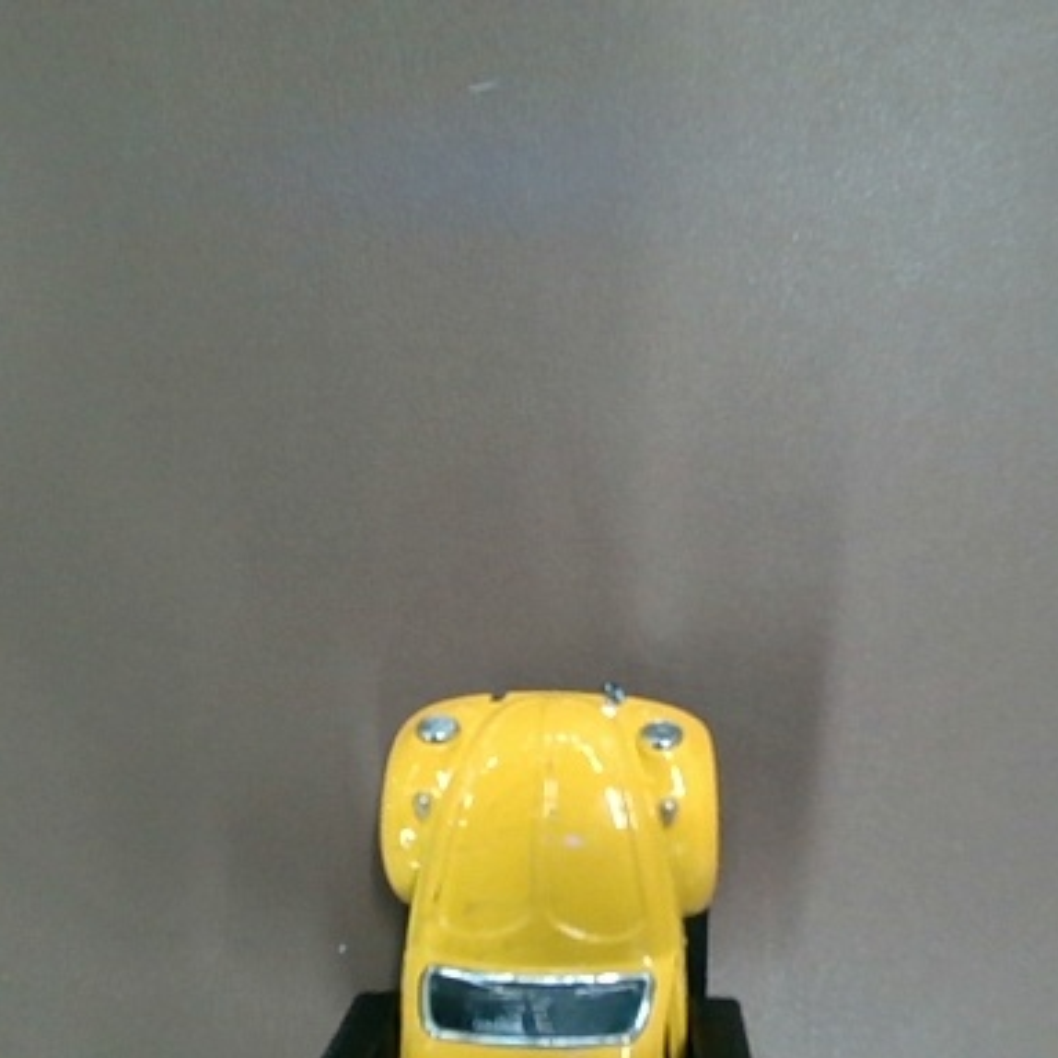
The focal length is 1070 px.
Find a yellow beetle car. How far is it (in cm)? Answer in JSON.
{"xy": [551, 816], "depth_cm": 13.4}
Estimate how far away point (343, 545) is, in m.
0.165
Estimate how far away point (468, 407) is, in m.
0.164
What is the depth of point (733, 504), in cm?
16.6
